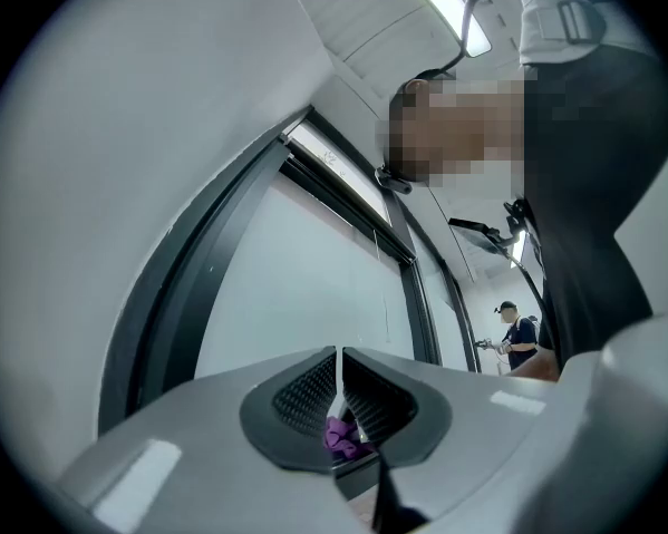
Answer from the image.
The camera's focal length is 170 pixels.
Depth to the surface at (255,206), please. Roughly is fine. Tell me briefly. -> 323 millimetres.
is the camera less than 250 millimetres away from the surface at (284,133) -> No
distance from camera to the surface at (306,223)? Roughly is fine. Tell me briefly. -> I'd say 540 millimetres.
